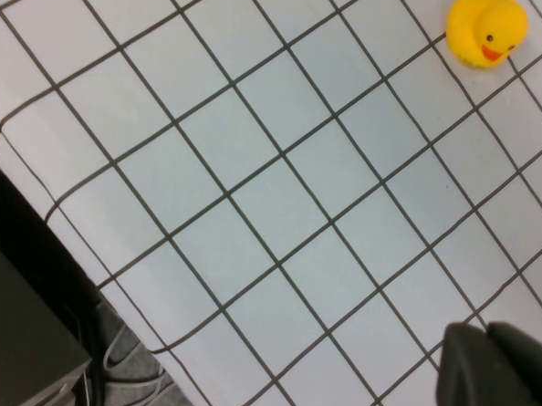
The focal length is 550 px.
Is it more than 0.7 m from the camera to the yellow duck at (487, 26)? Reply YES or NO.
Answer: NO
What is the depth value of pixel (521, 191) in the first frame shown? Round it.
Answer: about 0.35 m
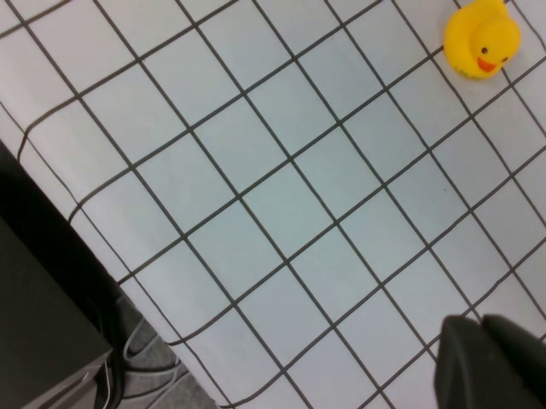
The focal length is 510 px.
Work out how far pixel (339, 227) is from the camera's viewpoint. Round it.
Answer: about 0.31 m
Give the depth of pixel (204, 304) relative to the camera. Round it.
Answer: about 0.29 m
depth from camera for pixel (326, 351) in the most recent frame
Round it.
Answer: about 0.30 m
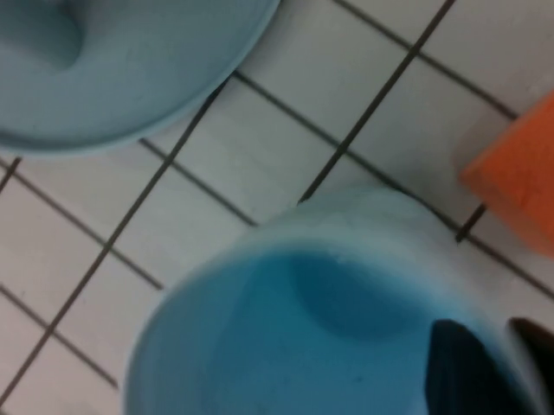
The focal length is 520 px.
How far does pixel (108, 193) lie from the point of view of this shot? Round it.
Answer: about 0.22 m
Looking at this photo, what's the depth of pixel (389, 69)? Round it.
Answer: about 0.20 m
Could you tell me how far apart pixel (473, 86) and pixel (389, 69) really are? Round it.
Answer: about 0.03 m
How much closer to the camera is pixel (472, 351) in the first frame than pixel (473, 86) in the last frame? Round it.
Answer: 0.10 m
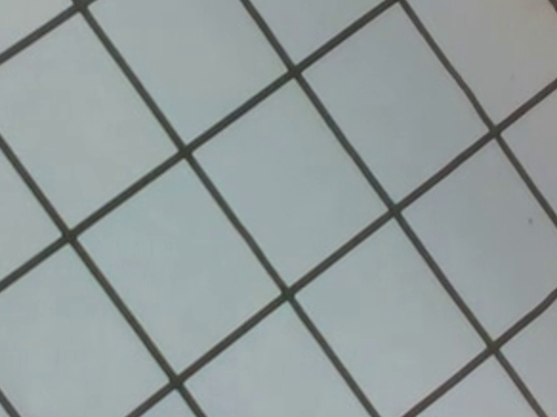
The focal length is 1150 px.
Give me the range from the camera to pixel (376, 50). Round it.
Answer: about 0.33 m
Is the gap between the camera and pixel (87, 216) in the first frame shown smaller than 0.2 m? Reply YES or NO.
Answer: NO
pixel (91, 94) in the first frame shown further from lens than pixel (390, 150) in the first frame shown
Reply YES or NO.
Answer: NO
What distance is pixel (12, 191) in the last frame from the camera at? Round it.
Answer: about 0.29 m
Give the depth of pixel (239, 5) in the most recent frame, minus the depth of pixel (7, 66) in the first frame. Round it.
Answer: 0.04 m
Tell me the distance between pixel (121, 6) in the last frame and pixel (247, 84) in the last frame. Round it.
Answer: about 0.04 m
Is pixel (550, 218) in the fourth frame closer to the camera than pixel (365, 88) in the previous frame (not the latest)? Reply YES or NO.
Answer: NO
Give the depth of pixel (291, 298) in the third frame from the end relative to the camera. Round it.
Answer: about 0.30 m
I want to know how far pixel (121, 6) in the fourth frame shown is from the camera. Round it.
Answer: about 0.30 m
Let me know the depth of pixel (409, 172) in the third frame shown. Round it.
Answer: about 0.20 m
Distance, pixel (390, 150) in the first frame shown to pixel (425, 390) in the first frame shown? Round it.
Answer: about 0.14 m
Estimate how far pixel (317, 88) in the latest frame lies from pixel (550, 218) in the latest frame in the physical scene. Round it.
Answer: about 0.08 m
